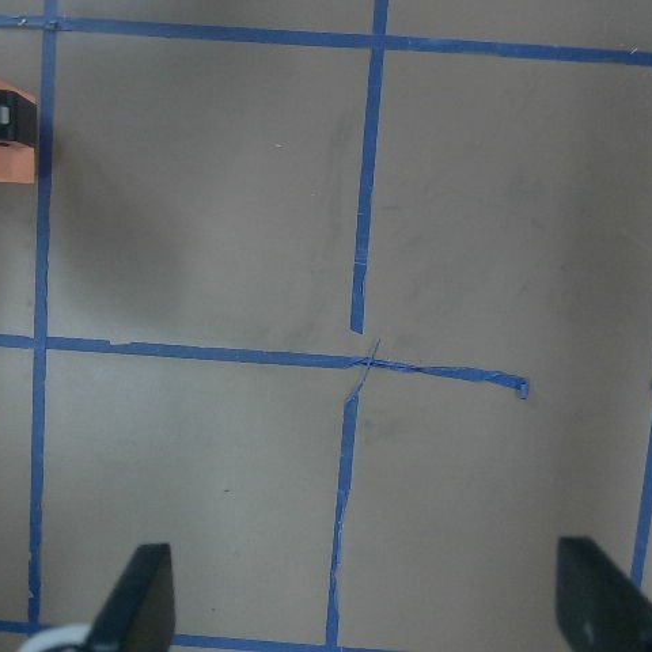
[INFO] claw tip to the orange block distance (cm): 38
